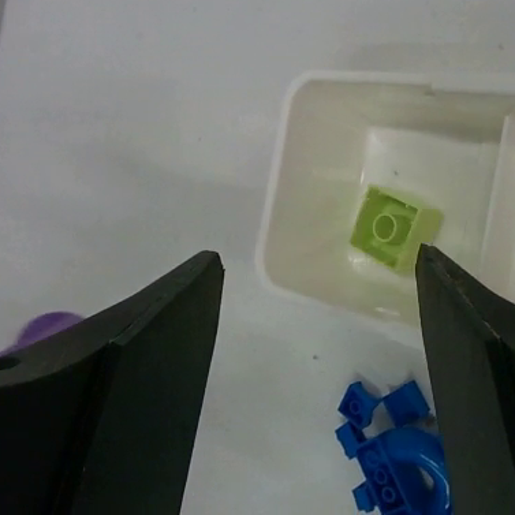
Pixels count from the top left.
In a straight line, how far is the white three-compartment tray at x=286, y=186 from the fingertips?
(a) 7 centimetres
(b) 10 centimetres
(b)
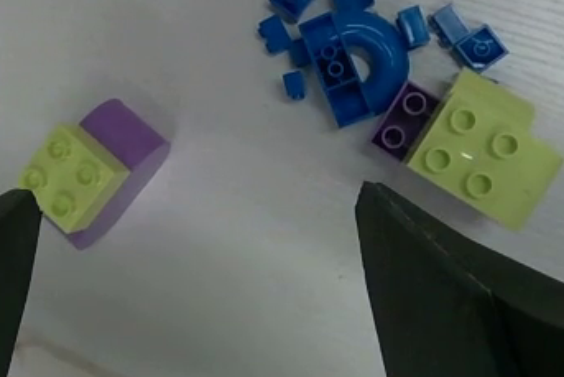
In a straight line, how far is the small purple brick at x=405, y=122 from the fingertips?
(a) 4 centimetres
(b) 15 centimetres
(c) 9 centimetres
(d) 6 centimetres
(b)
